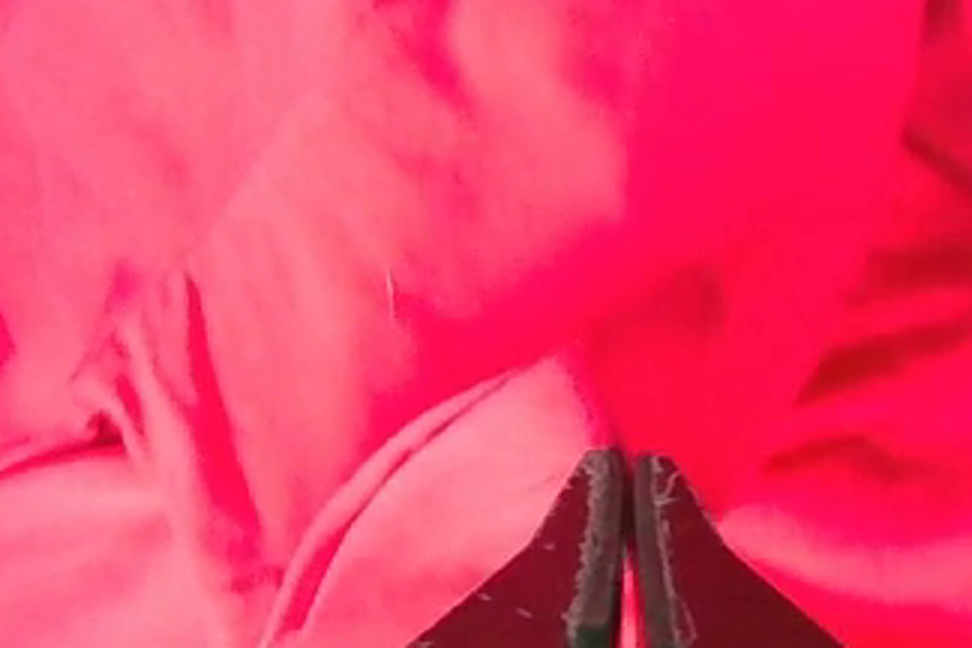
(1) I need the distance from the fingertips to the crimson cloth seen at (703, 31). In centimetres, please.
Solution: About 7.8 cm from the crimson cloth.
